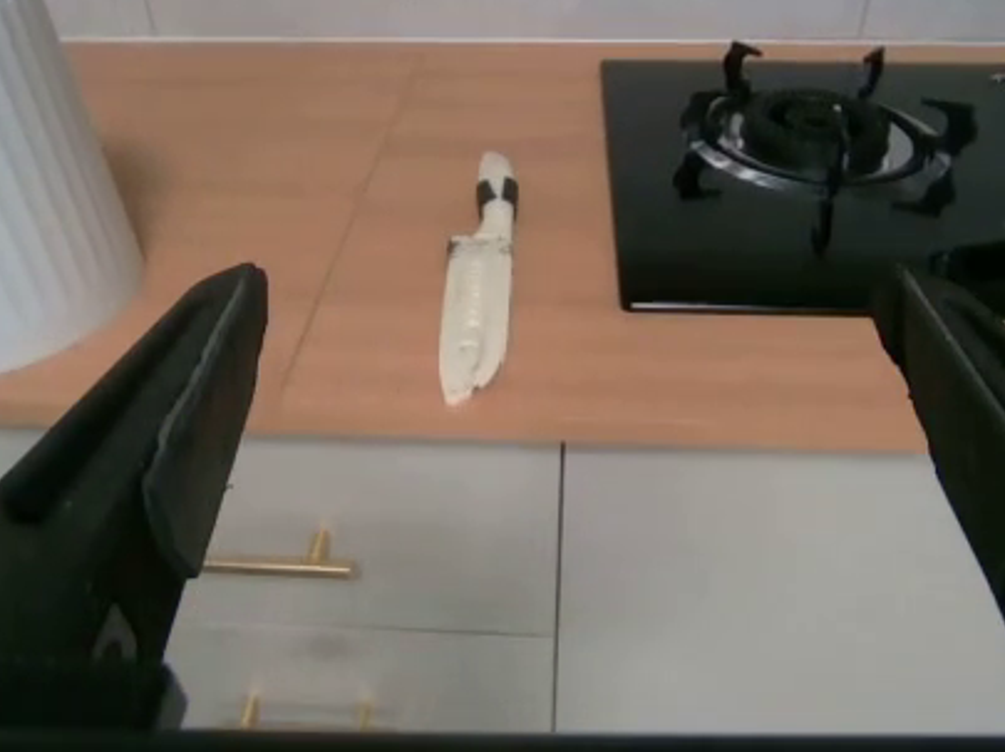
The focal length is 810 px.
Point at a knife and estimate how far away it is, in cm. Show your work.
Pixel: (480, 286)
Edge pixels: (448, 277), (512, 282)
Size in pixels = sqrt((512 - 448)^2 + (282 - 277)^2) = 64 px
Actual size: about 4.0 cm
Depth = focal length * actual size / size in pixels = 810 * 4.0 / 64 = 50.6 cm
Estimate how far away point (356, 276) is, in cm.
52.7
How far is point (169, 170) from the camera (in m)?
0.637
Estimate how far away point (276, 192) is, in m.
0.610
